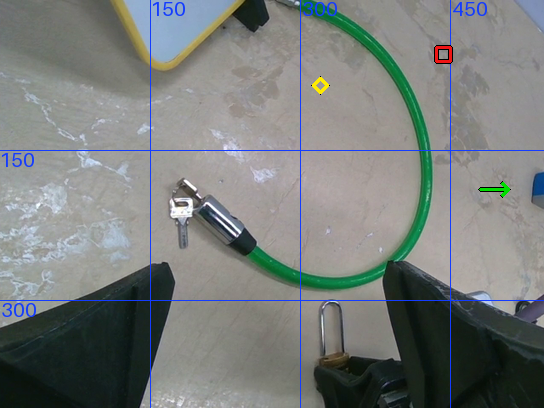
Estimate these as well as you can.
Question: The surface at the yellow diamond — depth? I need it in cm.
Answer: 38

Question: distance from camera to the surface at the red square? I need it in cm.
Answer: 47

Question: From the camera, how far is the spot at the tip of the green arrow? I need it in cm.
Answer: 50

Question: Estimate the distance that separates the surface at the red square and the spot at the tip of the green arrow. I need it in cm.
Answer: 21

